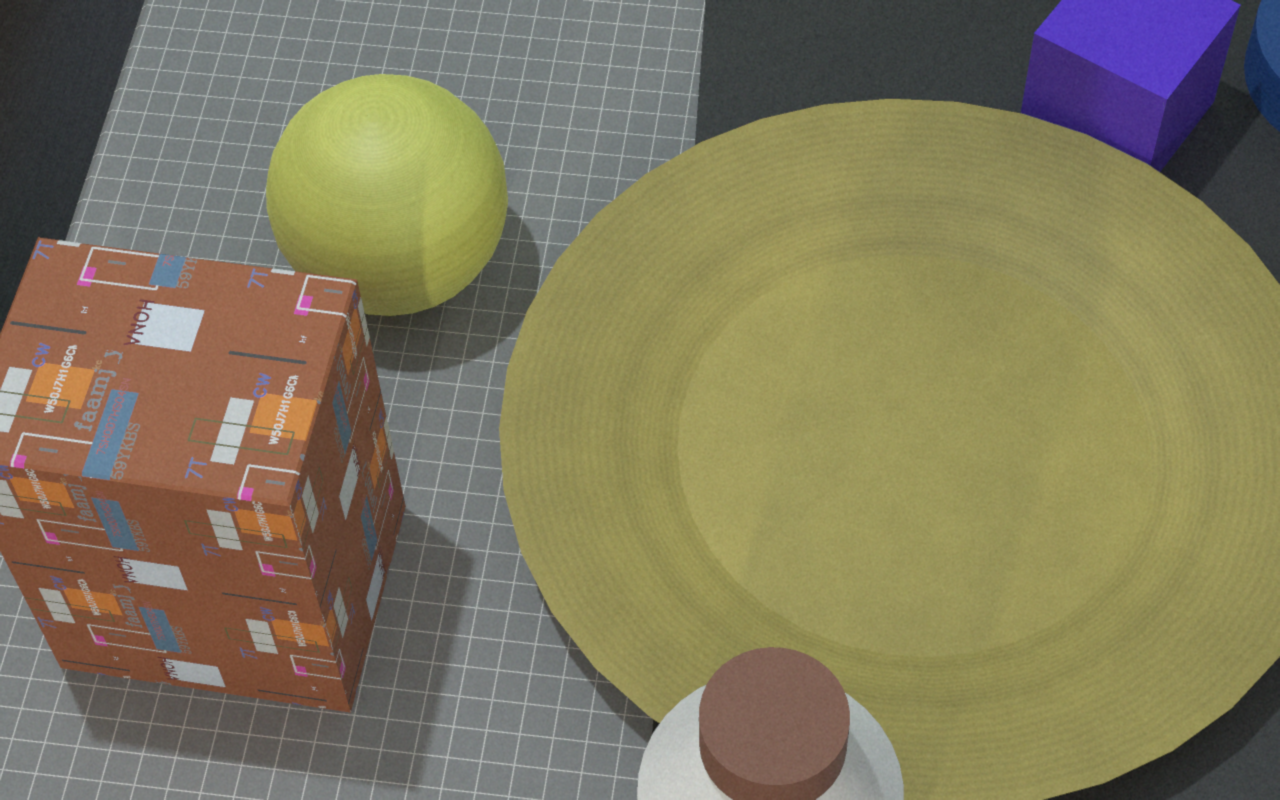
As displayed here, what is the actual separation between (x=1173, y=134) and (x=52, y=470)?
13.31 inches

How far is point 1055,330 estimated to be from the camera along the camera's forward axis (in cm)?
65.7

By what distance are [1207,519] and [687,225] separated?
166 mm

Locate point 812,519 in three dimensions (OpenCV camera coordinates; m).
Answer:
(0.046, 0.032, 0.626)

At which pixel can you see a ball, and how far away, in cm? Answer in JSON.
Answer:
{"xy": [388, 191], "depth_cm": 62.1}

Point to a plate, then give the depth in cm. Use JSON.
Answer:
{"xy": [913, 438], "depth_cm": 63.9}

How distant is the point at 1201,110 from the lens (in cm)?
69.6

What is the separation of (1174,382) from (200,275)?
0.872 ft

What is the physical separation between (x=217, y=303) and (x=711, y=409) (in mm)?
156

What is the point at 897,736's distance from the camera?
58.2cm

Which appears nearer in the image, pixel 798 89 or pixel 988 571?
pixel 988 571

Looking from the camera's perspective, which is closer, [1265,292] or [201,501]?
[201,501]

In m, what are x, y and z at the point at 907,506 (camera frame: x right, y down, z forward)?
(0.071, 0.028, 0.627)

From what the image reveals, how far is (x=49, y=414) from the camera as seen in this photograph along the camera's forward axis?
53.0 centimetres

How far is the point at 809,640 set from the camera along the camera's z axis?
605 mm

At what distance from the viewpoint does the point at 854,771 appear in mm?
481

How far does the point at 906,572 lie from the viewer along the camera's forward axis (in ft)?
2.022

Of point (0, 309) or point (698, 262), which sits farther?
point (0, 309)

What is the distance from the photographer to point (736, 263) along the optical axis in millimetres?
667
